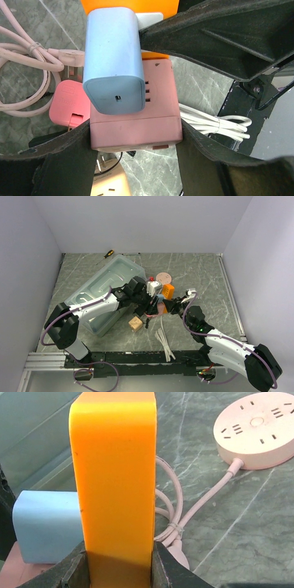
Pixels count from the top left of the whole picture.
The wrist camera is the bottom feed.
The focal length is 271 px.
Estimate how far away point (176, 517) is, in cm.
30.1
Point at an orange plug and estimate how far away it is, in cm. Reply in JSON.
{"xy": [114, 477], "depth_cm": 10.4}
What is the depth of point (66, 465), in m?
0.29
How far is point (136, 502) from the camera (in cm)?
11.0
